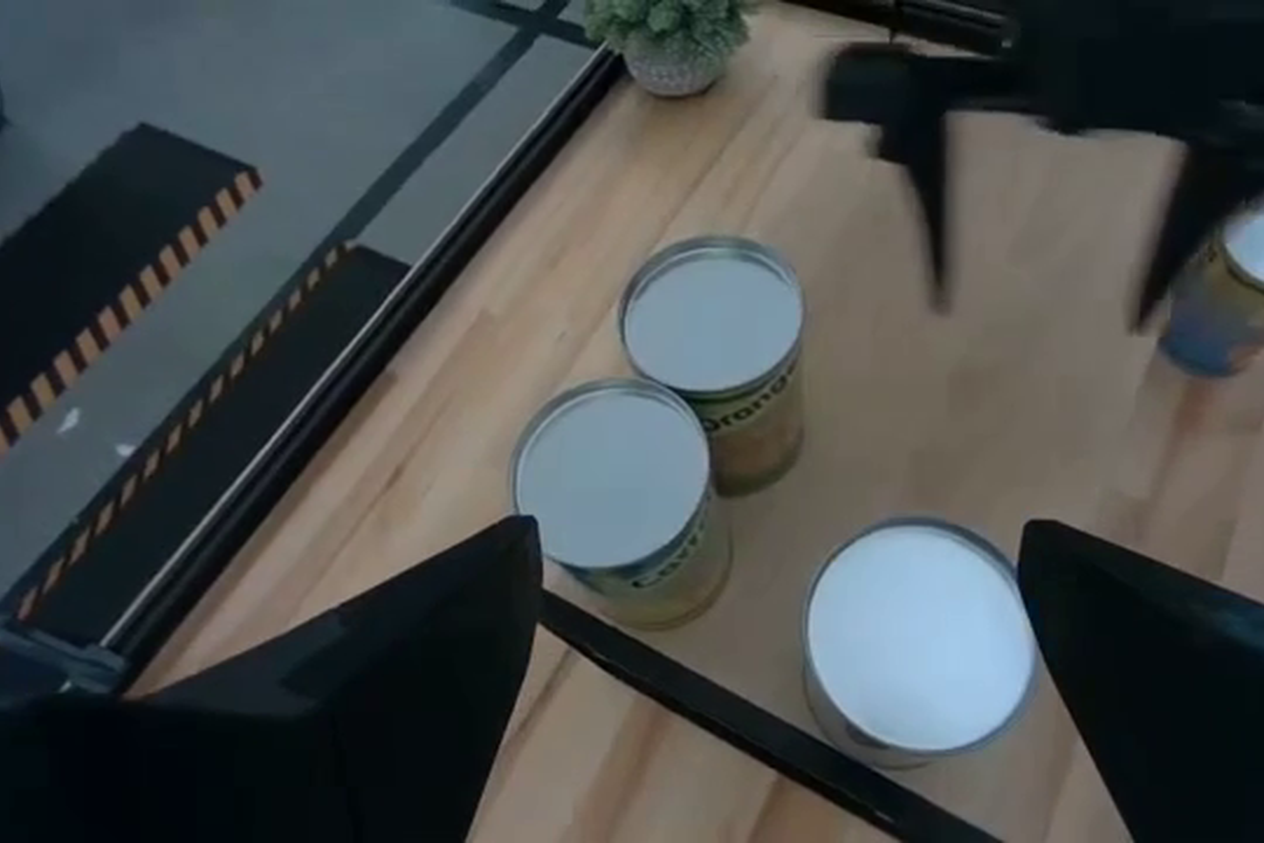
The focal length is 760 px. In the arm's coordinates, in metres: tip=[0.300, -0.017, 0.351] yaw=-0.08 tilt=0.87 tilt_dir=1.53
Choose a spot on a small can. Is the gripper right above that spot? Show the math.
Small can: at (712, 300)
Spot straight below the gripper: (784, 741)
Gap right in the picture ≈ -0.021 m
Gap up in the picture ≈ 0.141 m
Picture right, in the arm's axes = (cos(yaw), sin(yaw)) = (cos(-0.08), sin(-0.08)) = (0.997, -0.080)
Picture up, in the arm's axes = (-sin(yaw), cos(yaw)) = (0.080, 0.997)
Move = gap right × picture right + gap up × picture up = -0.021 × (0.997, -0.080) + 0.141 × (0.080, 0.997) = (-0.010, 0.142) m
New position = tip + move = (0.300, -0.017) + (-0.010, 0.142) = (0.290, 0.125) m
Length of the move = √((-0.010)² + 0.142²) = 0.142 m
Lined up (within 0.02 m)? 0.142 ≥ 0.02, so no
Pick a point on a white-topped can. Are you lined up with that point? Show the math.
White-topped can: at (921, 652)
Spot straight below the gripper: (784, 741)
Gap right in the picture ≈ 0.039 m
Gap up in the picture ≈ 0.014 m
Picture right, in the arm's axes = (cos(yaw), sin(yaw)) = (cos(-0.08), sin(-0.08)) = (0.997, -0.080)
Picture up, in the arm's axes = (-sin(yaw), cos(yaw)) = (0.080, 0.997)
Move = gap right × picture right + gap up × picture up = 0.039 × (0.997, -0.080) + 0.014 × (0.080, 0.997) = (0.040, 0.011) m
New position = tip + move = (0.300, -0.017) + (0.040, 0.011) = (0.340, -0.006) m
Length of the move = √(0.040² + 0.011²) = 0.041 m
Lined up (within 0.02 m)? 0.041 ≥ 0.02, so no
